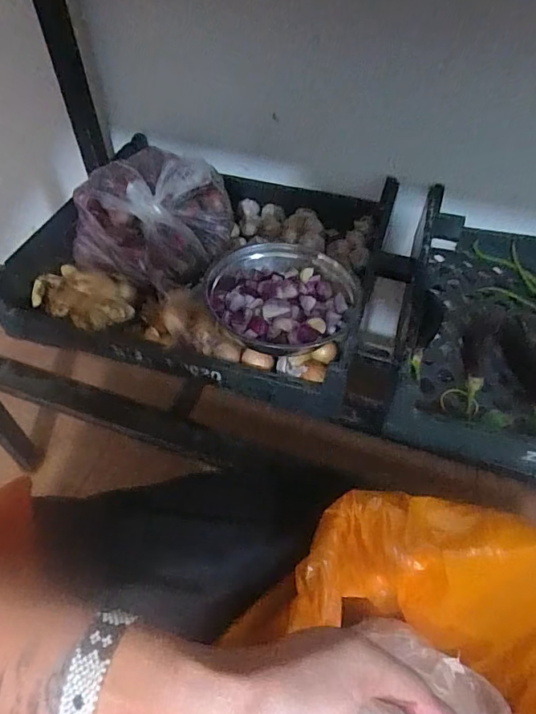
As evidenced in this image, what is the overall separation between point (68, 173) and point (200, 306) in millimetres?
617

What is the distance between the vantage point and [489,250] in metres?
0.947

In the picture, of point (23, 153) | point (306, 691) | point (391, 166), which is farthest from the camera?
point (23, 153)

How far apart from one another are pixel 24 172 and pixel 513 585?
1278mm

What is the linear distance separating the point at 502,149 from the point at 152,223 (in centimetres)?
61.7

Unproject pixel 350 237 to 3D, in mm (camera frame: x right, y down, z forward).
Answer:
(157, -229, 935)

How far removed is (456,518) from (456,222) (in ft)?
2.256

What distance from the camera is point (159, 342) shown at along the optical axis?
2.389 feet

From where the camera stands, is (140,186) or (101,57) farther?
(101,57)

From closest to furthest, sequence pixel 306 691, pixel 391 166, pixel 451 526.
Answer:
pixel 306 691
pixel 451 526
pixel 391 166

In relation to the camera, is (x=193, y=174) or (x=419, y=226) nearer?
(x=193, y=174)

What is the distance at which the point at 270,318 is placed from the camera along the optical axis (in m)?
0.700

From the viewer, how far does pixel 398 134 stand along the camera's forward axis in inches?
33.90

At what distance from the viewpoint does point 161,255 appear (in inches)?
31.28

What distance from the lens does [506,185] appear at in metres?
0.900

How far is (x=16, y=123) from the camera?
3.524ft

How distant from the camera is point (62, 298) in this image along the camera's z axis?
2.511ft

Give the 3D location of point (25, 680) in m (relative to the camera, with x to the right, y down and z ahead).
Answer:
(-0.109, 0.145, 0.220)

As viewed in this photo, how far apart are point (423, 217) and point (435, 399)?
0.418 m

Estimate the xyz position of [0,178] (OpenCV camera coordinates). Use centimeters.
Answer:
(-67.0, -44.7, 122.4)

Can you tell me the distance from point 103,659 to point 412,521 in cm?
30.1

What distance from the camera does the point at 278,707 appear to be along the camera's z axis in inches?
7.53

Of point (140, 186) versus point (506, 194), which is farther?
point (506, 194)
